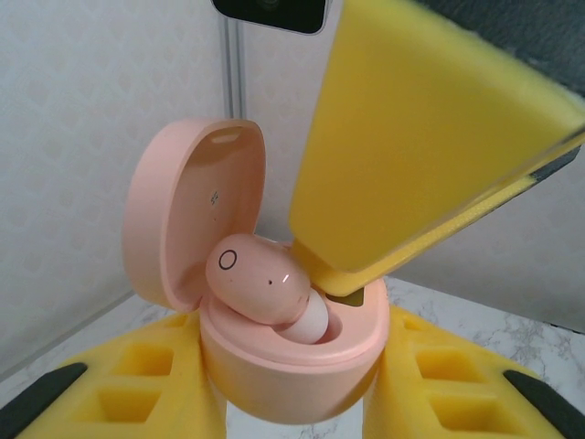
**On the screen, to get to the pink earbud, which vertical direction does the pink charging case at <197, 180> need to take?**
Down

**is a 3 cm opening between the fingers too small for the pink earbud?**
No

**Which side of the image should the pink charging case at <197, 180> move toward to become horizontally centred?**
Right

